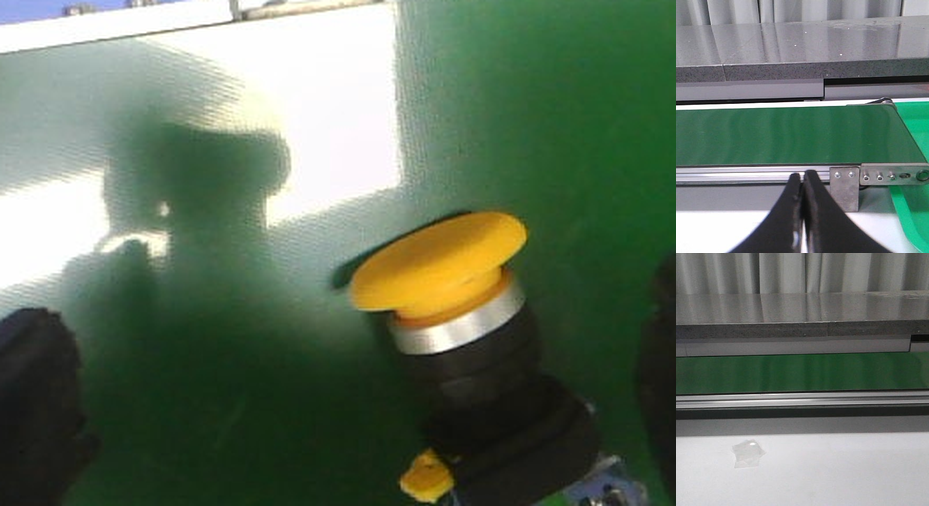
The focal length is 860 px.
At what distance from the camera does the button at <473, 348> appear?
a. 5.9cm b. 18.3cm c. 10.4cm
b

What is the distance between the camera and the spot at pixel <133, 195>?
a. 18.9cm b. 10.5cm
a

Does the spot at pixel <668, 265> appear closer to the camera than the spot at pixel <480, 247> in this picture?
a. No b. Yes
b

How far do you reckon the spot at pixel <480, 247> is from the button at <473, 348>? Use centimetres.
2.1cm

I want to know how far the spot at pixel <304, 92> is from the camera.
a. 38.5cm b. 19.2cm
b

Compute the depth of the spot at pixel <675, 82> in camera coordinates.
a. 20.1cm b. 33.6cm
a

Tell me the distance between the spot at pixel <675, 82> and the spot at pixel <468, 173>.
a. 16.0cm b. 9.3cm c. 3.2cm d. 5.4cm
d

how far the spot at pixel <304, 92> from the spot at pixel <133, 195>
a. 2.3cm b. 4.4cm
b

